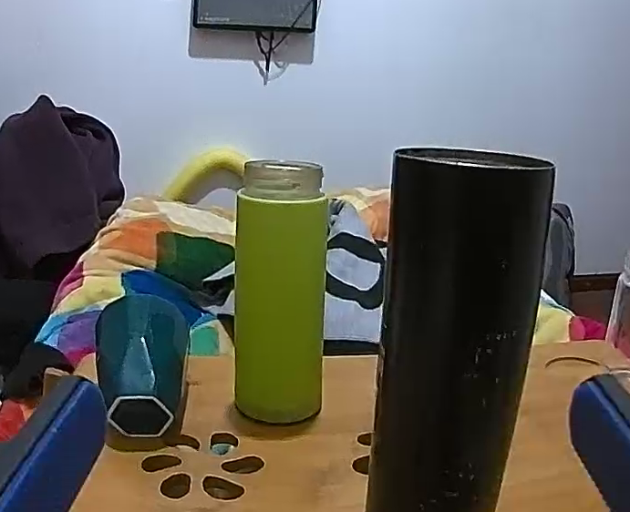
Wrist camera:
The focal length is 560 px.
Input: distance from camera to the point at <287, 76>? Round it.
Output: 71 inches
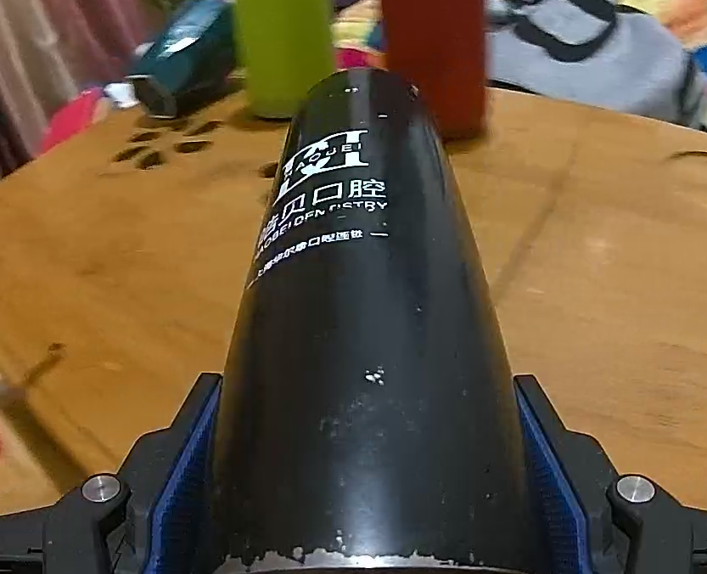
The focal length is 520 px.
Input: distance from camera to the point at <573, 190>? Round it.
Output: 9 inches
